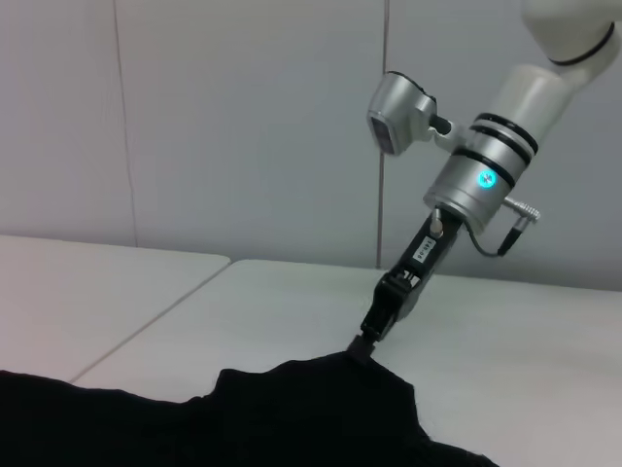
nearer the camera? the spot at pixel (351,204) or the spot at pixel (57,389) spot at pixel (57,389)
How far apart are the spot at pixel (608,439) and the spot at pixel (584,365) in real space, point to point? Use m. 0.12
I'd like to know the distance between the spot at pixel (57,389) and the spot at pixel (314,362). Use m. 0.22
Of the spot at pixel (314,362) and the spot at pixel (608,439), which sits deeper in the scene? spot at pixel (314,362)
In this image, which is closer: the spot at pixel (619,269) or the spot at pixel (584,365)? spot at pixel (584,365)
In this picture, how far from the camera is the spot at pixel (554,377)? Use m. 0.52
